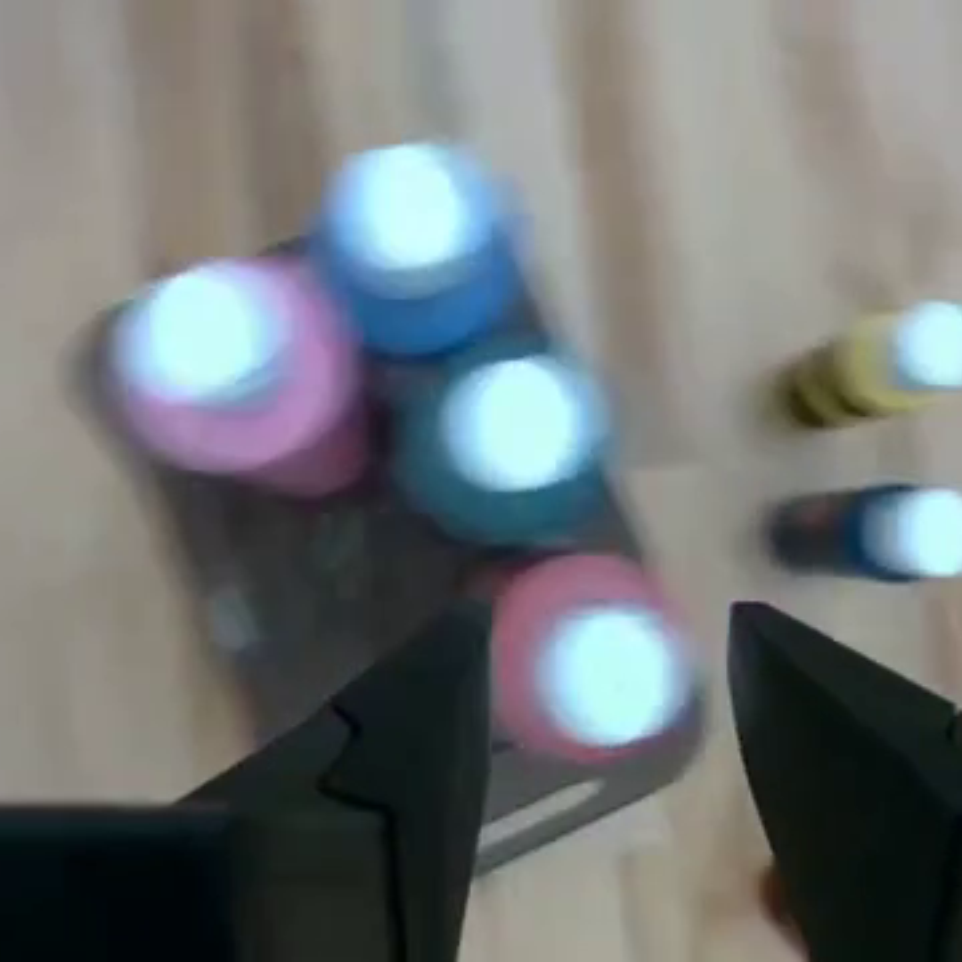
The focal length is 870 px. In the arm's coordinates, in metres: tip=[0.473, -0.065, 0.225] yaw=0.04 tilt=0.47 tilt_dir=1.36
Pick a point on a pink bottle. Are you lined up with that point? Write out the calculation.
Pink bottle: at (233, 348)
Going straight down, the gripper lands at: (542, 607)
Offset right in the image ≈ -0.064 m
Offset up in the image ≈ 0.052 m
Image right, in the arm's axes = (cos(yaw), sin(yaw)) = (cos(0.04), sin(0.04)) = (0.999, 0.040)
Image up, in the arm's axes = (-sin(yaw), cos(yaw)) = (-0.040, 0.999)
Move = offset right × image right + offset up × image up = -0.064 × (0.999, 0.040) + 0.052 × (-0.040, 0.999) = (-0.066, 0.049) m
Target = tip + move = (0.473, -0.065) + (-0.066, 0.049) = (0.407, -0.016) m
Length of the move = √((-0.066)² + 0.049²) = 0.082 m
Lined up (within 0.02 m)? 0.082 ≥ 0.02, so no
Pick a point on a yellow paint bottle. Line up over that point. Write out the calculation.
Yellow paint bottle: at (912, 356)
Going straight down, the gripper lands at: (542, 607)
Offset right in the image ≈ 0.122 m
Offset up in the image ≈ 0.074 m
Image right, in the arm's axes = (cos(yaw), sin(yaw)) = (cos(0.04), sin(0.04)) = (0.999, 0.040)
Image up, in the arm's axes = (-sin(yaw), cos(yaw)) = (-0.040, 0.999)
Move = offset right × image right + offset up × image up = 0.122 × (0.999, 0.040) + 0.074 × (-0.040, 0.999) = (0.119, 0.079) m
Target = tip + move = (0.473, -0.065) + (0.119, 0.079) = (0.592, 0.014) m
Length of the move = √(0.119² + 0.079²) = 0.143 m
Lined up before moving (within 0.02 m)? 0.143 ≥ 0.02, so no
